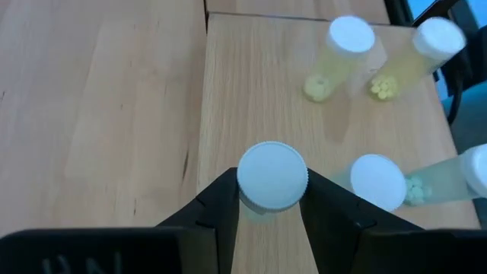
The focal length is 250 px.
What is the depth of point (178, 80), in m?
0.241
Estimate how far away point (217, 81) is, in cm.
19.2
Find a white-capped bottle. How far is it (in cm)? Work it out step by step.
Position in the image: (271, 176)
Edge pixels: (268, 142), (277, 212)
Apparent span = √((277 − 268)² + (212 − 142)²) = 71 px
Actual span ≈ 2.7 cm
Depth = focal length × actual span ÷ apparent span = 250 × 2.7 ÷ 71 = 9.5 cm
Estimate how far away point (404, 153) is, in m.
0.184
